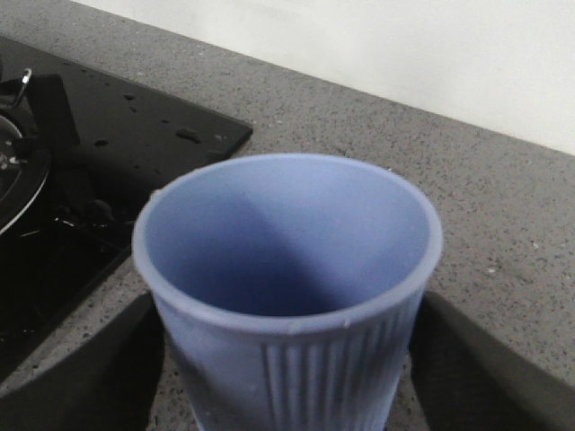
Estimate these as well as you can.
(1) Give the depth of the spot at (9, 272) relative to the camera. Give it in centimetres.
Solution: 22.3 centimetres
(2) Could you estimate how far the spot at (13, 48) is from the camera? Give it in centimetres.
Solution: 39.0 centimetres
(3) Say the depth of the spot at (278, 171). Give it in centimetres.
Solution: 13.9 centimetres
